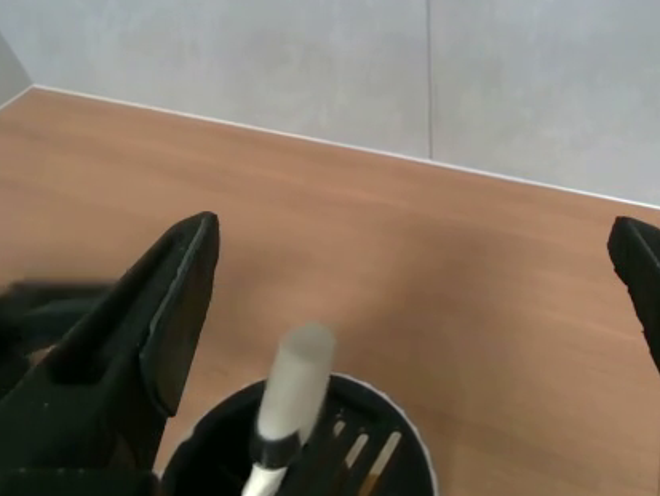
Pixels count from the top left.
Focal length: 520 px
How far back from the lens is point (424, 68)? 24.1 inches
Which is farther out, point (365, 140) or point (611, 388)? point (365, 140)
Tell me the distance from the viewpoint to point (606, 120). 21.6 inches
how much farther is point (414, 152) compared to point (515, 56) 6.7 inches
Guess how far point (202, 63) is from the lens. 30.8 inches
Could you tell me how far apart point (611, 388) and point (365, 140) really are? 17.7 inches
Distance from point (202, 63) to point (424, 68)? 13.7 inches
